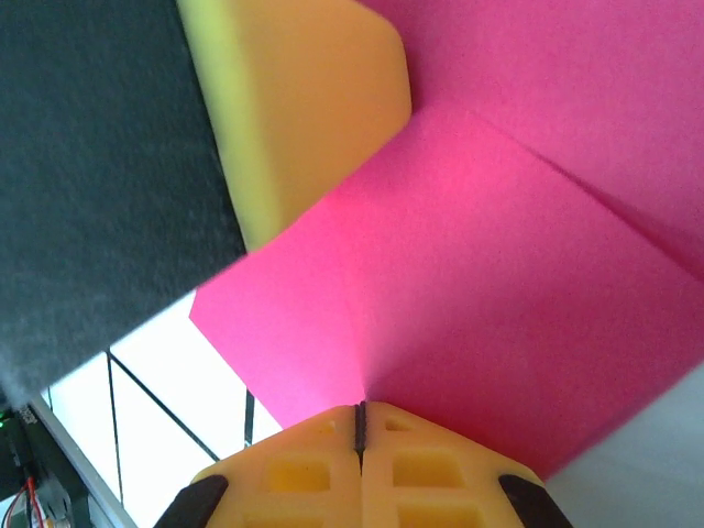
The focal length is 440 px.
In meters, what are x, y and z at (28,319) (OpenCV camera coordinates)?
(-0.036, 0.006, 0.048)

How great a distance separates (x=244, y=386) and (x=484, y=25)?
11.0 cm

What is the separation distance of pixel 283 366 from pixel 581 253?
0.256 feet

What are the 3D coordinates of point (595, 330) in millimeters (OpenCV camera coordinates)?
(36, 9, 64)

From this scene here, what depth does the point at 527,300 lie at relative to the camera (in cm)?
7.0

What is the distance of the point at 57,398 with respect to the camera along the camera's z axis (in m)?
0.273

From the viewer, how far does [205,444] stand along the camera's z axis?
155 millimetres

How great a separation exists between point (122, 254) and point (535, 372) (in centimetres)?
6.3

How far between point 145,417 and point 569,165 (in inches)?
7.47

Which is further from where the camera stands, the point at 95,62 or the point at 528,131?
the point at 528,131

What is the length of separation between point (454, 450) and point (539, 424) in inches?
0.62

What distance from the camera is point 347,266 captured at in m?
0.093

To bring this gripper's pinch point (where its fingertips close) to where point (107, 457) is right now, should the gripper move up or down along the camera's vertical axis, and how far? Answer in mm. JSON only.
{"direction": "down", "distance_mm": 68}

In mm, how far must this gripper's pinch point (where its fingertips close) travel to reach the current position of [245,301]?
48

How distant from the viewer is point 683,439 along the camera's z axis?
60mm

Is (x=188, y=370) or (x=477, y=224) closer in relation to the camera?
(x=477, y=224)

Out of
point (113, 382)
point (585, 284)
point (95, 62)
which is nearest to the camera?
point (95, 62)

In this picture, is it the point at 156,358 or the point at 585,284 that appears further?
the point at 156,358

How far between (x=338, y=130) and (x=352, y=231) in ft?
0.111

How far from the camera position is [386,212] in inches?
3.27

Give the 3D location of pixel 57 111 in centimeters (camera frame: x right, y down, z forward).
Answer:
(-2.9, -1.6, 4.2)

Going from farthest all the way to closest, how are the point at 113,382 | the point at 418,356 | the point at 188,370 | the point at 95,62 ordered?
the point at 113,382 → the point at 188,370 → the point at 418,356 → the point at 95,62

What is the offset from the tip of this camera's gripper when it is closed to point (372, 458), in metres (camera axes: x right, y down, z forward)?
(0.001, -0.005, -0.025)

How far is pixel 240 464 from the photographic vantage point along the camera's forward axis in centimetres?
6.7

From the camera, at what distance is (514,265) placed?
0.070m

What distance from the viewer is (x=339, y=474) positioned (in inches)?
2.53

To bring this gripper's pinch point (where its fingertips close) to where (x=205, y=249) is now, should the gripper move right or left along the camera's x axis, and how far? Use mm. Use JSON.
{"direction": "left", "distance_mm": 19}
